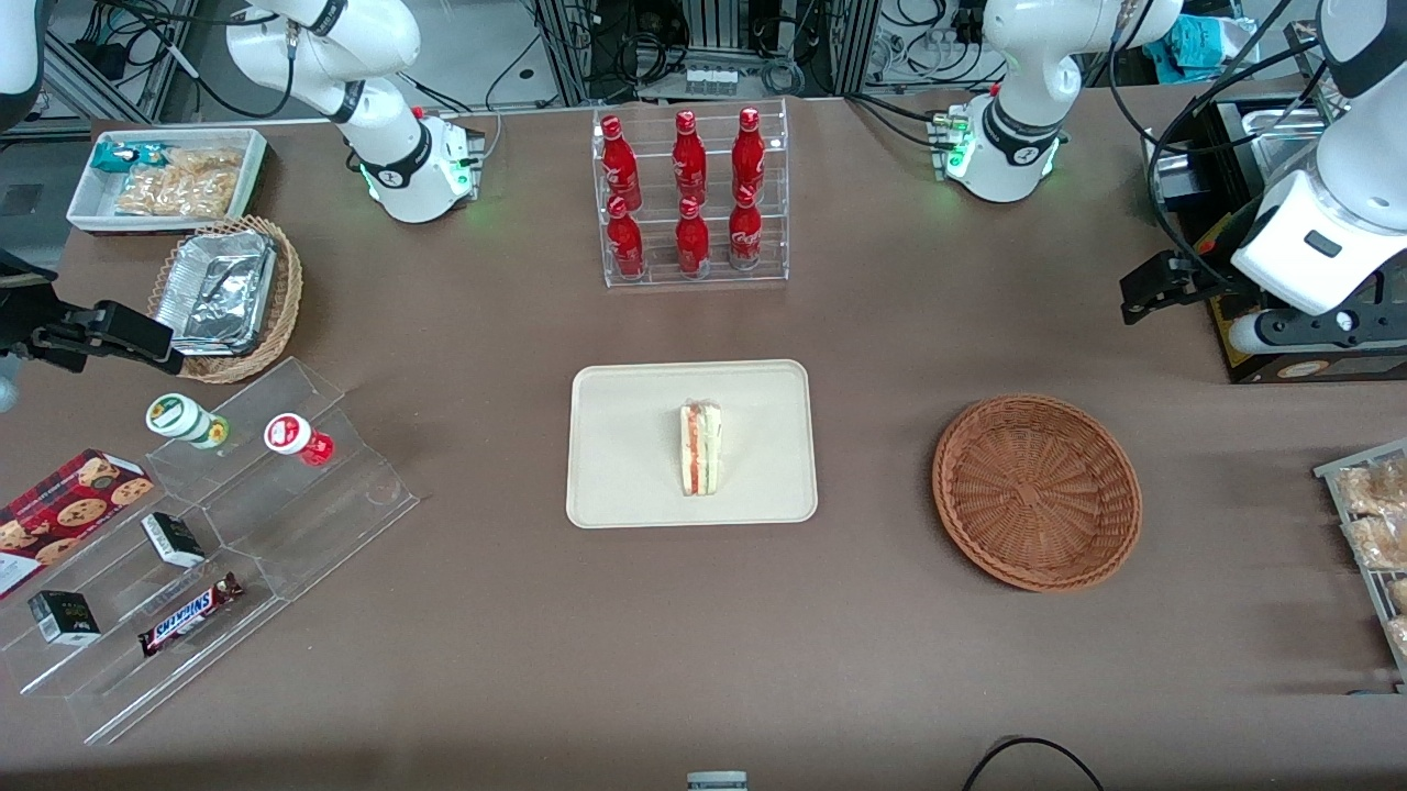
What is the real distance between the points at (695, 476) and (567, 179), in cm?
61.6
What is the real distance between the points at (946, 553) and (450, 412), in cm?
79.1
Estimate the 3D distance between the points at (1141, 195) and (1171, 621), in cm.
71.6
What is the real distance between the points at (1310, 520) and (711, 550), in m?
0.85
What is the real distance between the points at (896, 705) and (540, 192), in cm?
102.3
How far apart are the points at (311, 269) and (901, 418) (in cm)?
103.7
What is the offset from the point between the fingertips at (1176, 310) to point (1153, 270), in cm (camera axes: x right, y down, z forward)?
-7.1, -2.2, -8.0
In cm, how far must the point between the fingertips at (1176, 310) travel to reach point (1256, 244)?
21.3
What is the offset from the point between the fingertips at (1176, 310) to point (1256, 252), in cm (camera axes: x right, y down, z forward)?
-7.8, -1.4, -19.8
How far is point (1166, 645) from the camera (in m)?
0.98
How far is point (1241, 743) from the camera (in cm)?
93.2
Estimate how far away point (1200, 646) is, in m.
0.98
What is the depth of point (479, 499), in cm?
110.3
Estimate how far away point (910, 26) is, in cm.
231.7
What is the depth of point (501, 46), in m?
2.40
